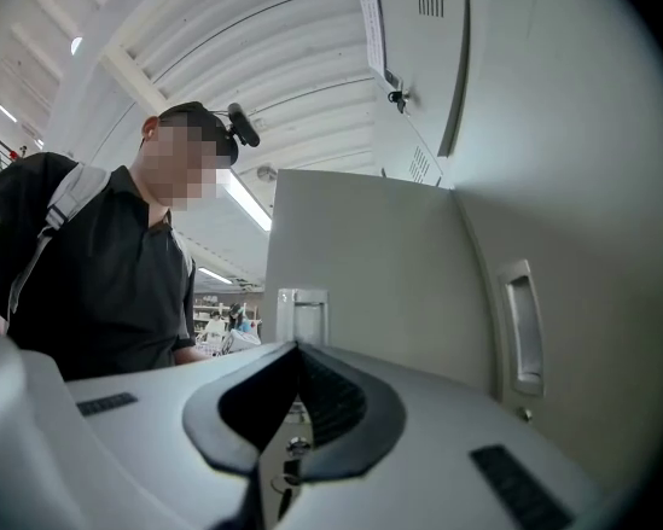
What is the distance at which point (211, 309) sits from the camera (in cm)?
434.2

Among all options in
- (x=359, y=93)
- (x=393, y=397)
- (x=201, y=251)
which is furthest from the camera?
(x=201, y=251)

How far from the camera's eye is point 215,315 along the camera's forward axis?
425.7 cm

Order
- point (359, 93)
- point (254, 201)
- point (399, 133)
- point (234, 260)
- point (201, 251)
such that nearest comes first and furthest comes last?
point (399, 133)
point (359, 93)
point (254, 201)
point (201, 251)
point (234, 260)

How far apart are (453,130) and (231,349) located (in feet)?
1.722

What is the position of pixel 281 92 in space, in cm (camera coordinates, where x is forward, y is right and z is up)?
(113.7, -37.1, 145.8)

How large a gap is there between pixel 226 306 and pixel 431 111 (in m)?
5.395

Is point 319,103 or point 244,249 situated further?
point 244,249

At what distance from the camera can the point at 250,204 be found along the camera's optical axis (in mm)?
1819

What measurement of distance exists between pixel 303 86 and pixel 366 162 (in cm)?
106.6

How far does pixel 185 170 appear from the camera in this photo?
0.843ft

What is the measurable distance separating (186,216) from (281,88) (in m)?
2.399

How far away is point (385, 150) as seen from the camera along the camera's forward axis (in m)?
0.487

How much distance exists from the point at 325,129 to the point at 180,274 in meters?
1.839

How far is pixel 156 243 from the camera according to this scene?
25.8 centimetres

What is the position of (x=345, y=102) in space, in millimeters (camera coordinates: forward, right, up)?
(1284, 172, 1428)

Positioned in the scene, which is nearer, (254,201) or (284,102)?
(284,102)

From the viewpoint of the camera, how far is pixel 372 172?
2081mm

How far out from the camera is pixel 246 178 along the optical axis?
6.368ft

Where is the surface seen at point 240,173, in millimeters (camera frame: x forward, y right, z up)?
(1868, -1065, 1106)

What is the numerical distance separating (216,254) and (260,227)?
2.016m

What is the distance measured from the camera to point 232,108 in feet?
0.988

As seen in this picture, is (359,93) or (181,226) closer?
(359,93)
